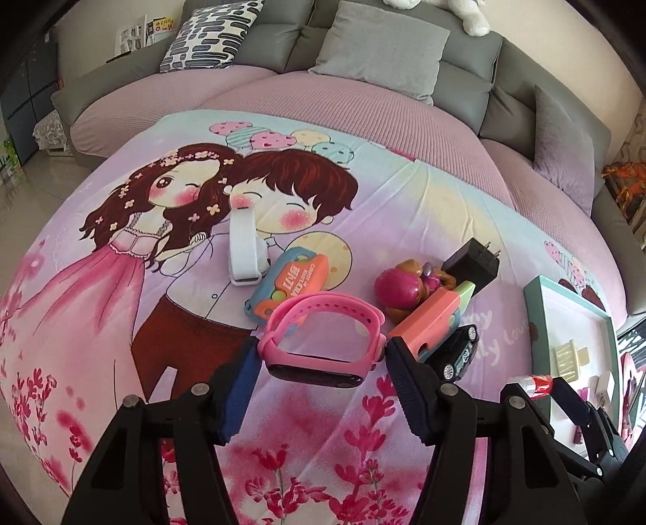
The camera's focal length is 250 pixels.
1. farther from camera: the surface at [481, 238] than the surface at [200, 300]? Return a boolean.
True
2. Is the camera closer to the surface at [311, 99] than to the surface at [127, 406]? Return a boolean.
False
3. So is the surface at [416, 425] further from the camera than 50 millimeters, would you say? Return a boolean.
True
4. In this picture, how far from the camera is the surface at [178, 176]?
234 millimeters
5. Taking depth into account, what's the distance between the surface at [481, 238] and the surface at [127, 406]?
357 millimeters
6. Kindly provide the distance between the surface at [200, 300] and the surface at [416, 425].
168 millimeters
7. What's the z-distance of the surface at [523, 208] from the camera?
416 millimeters
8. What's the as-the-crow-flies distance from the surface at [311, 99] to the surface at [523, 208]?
542 millimeters
